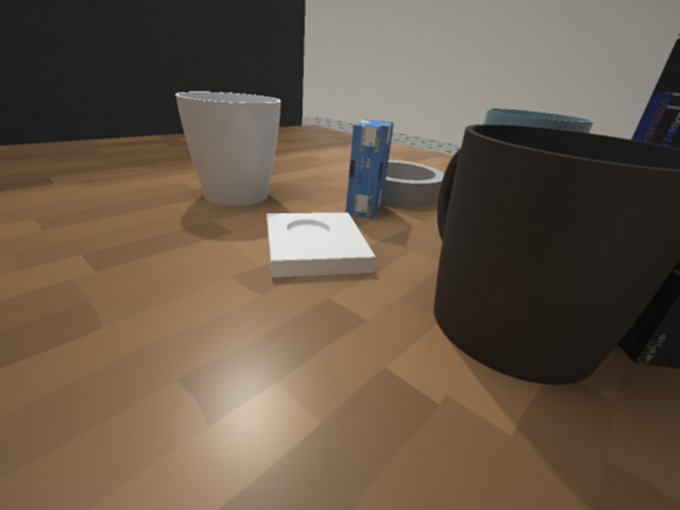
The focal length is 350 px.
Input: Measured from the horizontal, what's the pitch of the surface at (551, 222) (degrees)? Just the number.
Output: 89
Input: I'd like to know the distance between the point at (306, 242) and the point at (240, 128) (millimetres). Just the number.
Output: 118
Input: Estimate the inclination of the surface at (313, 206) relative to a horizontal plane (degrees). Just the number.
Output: 0
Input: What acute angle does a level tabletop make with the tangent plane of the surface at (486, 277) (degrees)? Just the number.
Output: 87
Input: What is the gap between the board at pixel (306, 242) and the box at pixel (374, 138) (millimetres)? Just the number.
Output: 26
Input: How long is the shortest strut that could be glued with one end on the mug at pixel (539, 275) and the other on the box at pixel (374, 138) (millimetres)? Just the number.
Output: 79
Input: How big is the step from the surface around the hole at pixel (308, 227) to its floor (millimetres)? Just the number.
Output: 4
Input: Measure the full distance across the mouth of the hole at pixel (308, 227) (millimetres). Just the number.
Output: 32
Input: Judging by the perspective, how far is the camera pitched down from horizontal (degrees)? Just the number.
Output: 28
